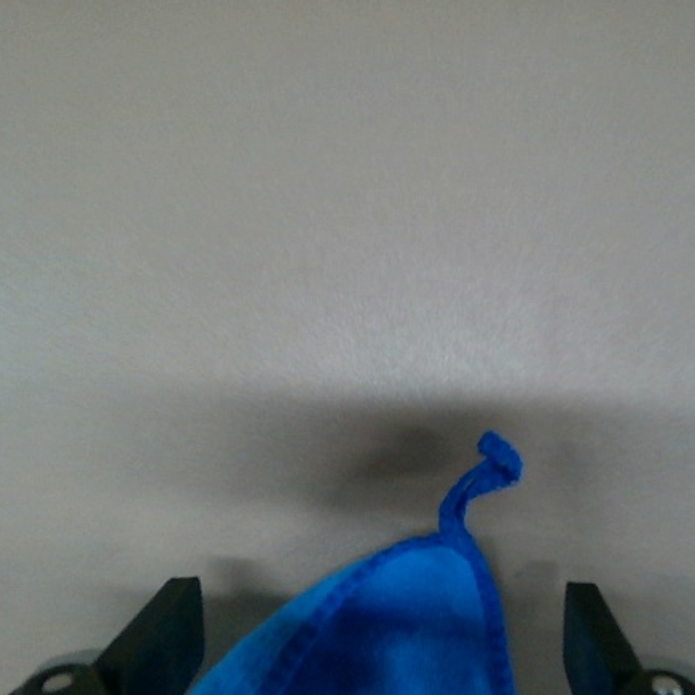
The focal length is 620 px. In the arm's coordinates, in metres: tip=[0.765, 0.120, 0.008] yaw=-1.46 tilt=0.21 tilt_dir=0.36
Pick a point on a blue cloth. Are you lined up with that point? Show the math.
Blue cloth: pixel (388, 657)
Going straight down, the gripper lands at: (389, 596)
Offset right in the image ≈ 0.000 m
Offset up in the image ≈ -0.014 m
Image right, in the arm's axes = (cos(yaw), sin(yaw)) = (cos(-1.46), sin(-1.46)) = (0.111, -0.994)
Image up, in the arm's axes = (-sin(yaw), cos(yaw)) = (0.994, 0.111)
Move = offset right × image right + offset up × image up = 0.000 × (0.111, -0.994) + (-0.014) × (0.994, 0.111) = (-0.014, -0.002) m
Goal = tip + move = (0.765, 0.120) + (-0.014, -0.002) = (0.751, 0.118) m
Distance to move = √((-0.014)² + (-0.002)²) = 0.014 m
Lined up (within 0.02 m)? 0.014 < 0.02, so yes
